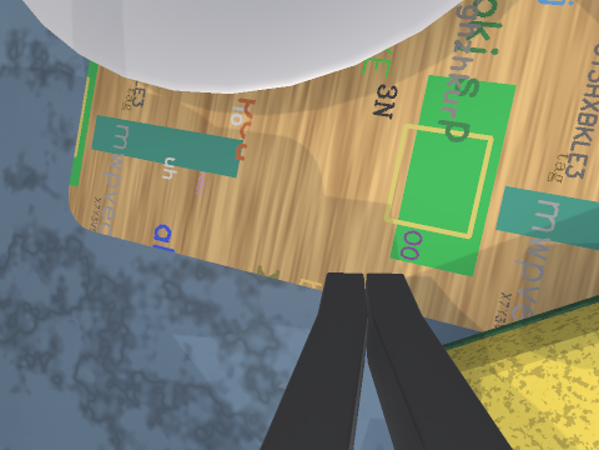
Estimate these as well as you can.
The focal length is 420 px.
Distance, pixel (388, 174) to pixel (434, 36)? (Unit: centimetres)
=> Around 4.6 cm.
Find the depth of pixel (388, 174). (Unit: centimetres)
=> Around 13.7 cm.
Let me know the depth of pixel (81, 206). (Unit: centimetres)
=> Around 17.3 cm.
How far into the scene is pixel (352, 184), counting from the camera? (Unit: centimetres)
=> Around 14.1 cm.
